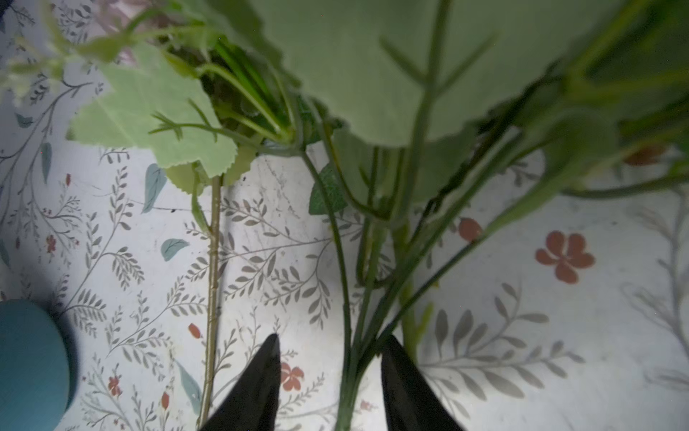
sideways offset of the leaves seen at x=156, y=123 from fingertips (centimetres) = left: 6.3
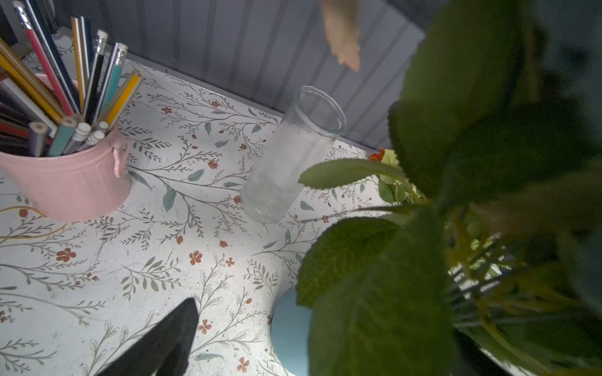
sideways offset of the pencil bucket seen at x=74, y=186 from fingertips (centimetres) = left: 21.7
